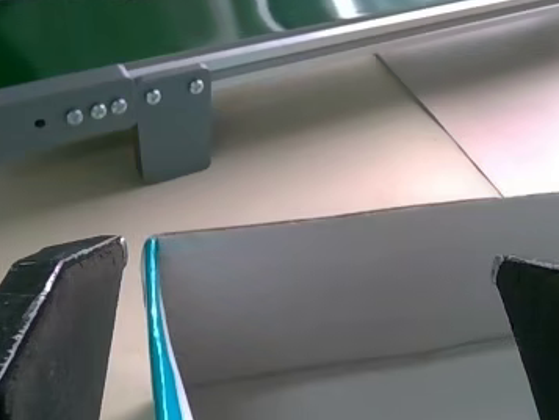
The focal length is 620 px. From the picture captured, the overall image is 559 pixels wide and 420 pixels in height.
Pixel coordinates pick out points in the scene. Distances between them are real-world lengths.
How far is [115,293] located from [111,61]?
0.22 m

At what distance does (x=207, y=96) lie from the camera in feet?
1.04

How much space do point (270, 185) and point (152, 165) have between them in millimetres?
67

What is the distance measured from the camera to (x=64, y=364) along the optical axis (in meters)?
0.07

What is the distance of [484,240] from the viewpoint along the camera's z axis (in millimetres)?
230

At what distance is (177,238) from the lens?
192 mm

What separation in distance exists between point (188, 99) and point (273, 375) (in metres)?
0.14

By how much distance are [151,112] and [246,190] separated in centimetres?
7.3

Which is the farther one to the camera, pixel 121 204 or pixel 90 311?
pixel 121 204

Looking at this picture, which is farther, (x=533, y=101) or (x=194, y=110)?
(x=533, y=101)

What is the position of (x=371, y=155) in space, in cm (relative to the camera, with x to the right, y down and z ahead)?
(5.8, -3.4, 38.9)

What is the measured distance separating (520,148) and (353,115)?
113 millimetres

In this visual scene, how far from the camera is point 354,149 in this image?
392 mm

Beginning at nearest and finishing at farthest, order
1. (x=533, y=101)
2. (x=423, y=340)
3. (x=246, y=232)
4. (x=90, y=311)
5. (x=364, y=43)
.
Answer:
(x=90, y=311) < (x=246, y=232) < (x=423, y=340) < (x=364, y=43) < (x=533, y=101)

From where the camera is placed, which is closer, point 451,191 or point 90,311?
point 90,311

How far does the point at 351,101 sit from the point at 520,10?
0.396 feet

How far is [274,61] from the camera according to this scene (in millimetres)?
316

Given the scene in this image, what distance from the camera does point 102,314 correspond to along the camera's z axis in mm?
91

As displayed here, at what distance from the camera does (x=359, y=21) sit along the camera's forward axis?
33.4 cm

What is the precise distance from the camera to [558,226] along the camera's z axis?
0.773 feet

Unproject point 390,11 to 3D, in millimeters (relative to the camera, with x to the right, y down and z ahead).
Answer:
(61, -109, 346)

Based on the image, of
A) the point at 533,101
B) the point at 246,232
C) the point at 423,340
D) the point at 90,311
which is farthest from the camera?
the point at 533,101

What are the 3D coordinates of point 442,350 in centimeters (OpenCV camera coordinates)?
(7.4, 6.4, 28.0)
